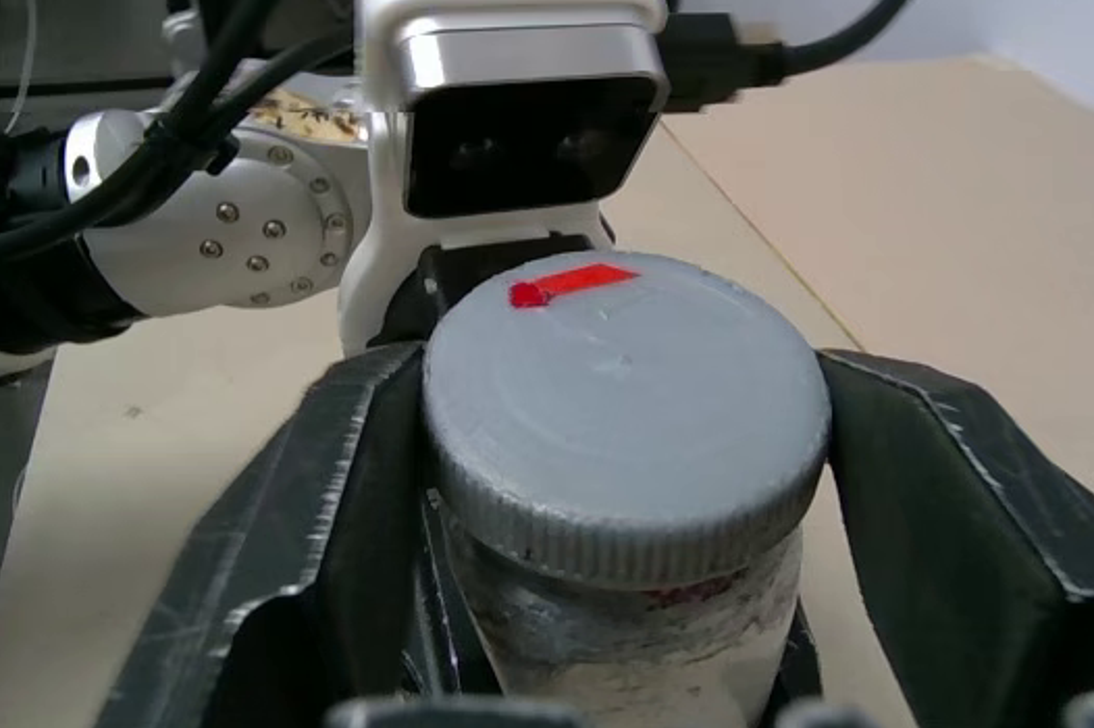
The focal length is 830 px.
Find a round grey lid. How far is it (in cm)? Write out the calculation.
Position in the image: (633, 427)
Endpoints: (427, 420), (828, 420)
Span in the image = 828 - 427 = 401 px
Real span: about 4.4 cm
Depth = focal length * real span / span in the image = 830 * 4.4 / 401 = 9.1 cm
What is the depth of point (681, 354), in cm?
9.8
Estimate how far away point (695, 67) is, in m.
0.15
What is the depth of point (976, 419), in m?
0.07
